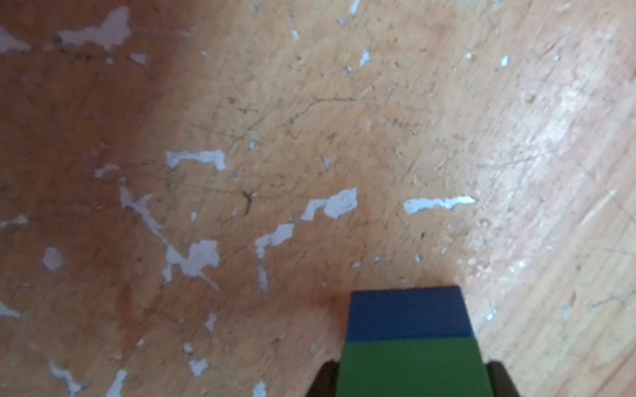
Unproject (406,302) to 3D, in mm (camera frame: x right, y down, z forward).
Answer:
(24, 26, 104)

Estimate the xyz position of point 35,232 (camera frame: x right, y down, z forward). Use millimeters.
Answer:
(-67, 7, 119)

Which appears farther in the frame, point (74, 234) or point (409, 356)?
point (74, 234)

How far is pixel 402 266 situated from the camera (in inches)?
4.24

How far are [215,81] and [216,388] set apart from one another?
8.3 cm

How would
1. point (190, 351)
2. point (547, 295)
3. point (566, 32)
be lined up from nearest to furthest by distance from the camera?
point (566, 32), point (547, 295), point (190, 351)

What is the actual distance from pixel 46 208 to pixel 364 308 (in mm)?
82

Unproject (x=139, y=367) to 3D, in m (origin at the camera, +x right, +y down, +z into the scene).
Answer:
(-0.047, 0.043, 0.129)

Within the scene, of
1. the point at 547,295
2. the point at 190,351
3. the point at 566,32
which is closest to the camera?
the point at 566,32

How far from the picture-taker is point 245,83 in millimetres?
98

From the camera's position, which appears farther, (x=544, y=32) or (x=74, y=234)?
(x=74, y=234)

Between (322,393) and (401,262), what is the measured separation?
0.036 metres

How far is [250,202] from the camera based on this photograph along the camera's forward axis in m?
0.108

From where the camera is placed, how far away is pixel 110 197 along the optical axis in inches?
4.43

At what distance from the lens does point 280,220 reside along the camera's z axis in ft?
0.355

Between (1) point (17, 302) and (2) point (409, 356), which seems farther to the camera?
(1) point (17, 302)

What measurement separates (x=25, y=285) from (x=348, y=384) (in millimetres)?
90

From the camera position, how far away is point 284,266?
4.43 inches

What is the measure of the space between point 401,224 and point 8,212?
96 millimetres

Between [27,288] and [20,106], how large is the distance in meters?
0.045

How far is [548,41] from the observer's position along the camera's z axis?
0.271 ft

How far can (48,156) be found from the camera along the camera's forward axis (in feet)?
0.364

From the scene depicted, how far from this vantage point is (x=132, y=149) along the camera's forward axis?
4.23 inches
